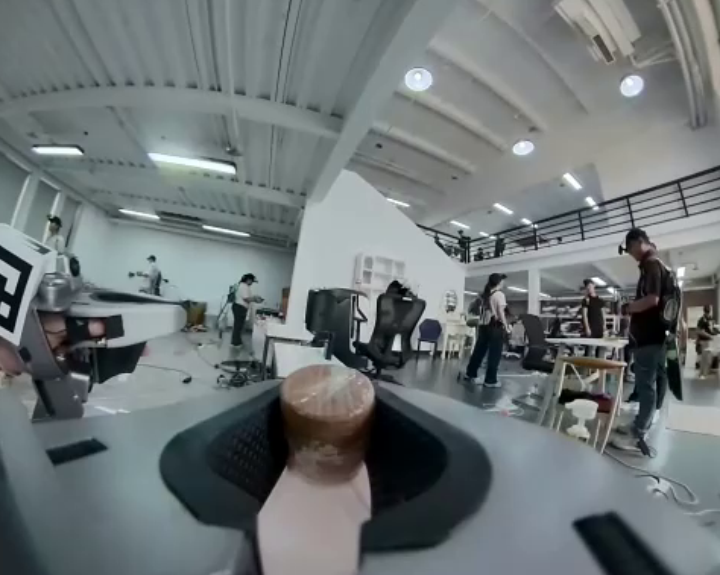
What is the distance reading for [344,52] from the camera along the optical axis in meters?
1.169

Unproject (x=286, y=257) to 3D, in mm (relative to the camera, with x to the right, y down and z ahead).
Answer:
(-1826, -743, 5458)

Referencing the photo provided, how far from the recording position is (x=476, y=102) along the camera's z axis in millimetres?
4686

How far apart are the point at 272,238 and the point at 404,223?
3159mm

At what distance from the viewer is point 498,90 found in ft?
13.197

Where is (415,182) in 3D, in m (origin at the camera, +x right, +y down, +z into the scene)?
(2.260, -4.080, 8.446)

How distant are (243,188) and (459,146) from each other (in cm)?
684.6

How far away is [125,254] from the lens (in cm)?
372.6

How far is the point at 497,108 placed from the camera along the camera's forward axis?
469.2cm

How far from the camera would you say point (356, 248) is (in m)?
4.264

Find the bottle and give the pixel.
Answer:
(321, 477)

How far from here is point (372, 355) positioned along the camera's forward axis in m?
2.223

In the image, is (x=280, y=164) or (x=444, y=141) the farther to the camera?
(x=444, y=141)

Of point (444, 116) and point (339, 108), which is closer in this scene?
point (339, 108)

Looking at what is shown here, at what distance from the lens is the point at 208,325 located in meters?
4.634

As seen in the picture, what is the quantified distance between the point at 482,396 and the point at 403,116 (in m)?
6.868

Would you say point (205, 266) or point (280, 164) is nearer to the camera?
point (280, 164)

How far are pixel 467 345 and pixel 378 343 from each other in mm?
4156
